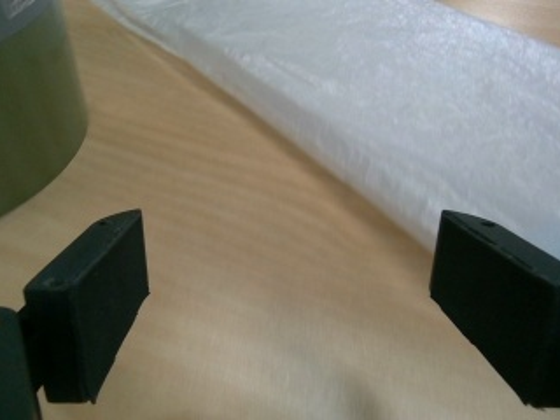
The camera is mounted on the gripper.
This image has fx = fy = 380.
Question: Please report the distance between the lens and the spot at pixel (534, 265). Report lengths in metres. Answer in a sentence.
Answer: The distance from the camera to the spot at pixel (534, 265) is 0.075 m.

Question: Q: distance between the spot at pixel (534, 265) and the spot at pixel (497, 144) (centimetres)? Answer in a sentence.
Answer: In the real scene, the spot at pixel (534, 265) and the spot at pixel (497, 144) are separated by 17.2 cm, point to point.

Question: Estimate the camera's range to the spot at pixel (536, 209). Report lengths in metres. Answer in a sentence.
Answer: The depth of the spot at pixel (536, 209) is 0.189 m.

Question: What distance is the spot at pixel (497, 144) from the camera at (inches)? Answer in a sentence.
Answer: In camera coordinates, the spot at pixel (497, 144) has a depth of 8.7 in.

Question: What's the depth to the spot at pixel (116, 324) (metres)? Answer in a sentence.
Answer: Along the camera's viewing axis, the spot at pixel (116, 324) is 0.079 m out.

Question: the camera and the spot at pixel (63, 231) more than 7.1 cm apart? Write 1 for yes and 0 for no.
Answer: 1

